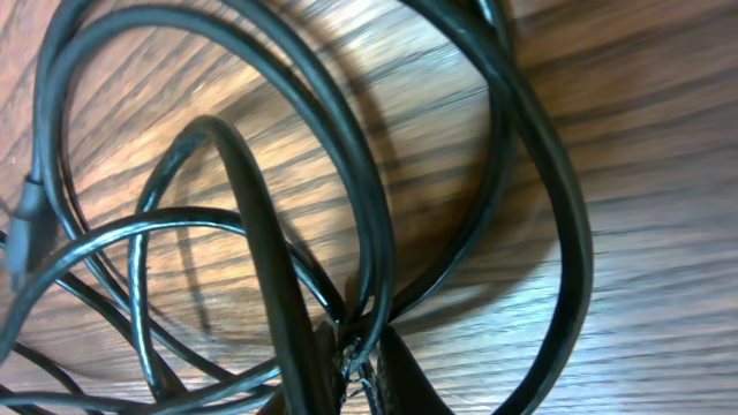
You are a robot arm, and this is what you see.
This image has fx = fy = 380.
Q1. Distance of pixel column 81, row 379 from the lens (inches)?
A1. 8.5 in

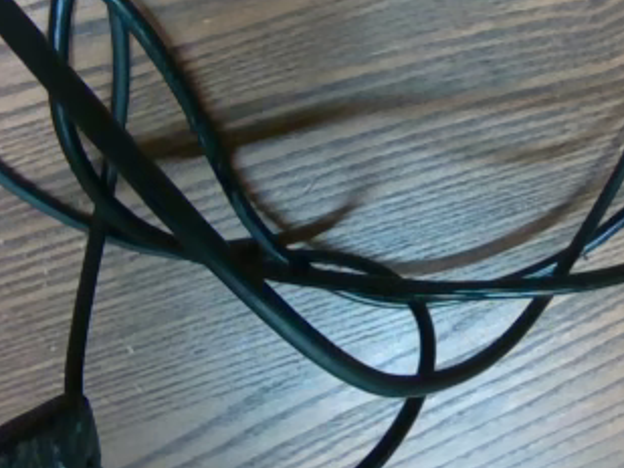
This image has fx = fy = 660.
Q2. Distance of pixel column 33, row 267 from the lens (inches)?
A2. 8.1 in

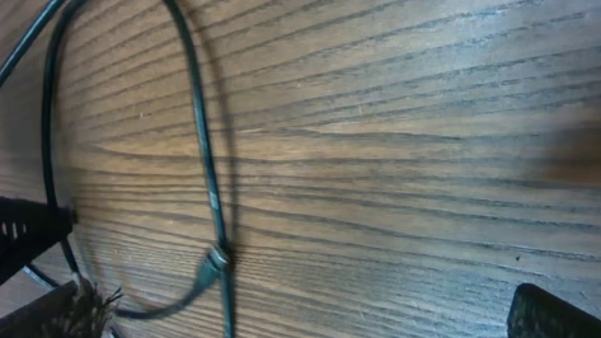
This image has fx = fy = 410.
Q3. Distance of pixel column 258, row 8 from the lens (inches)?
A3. 6.1 in

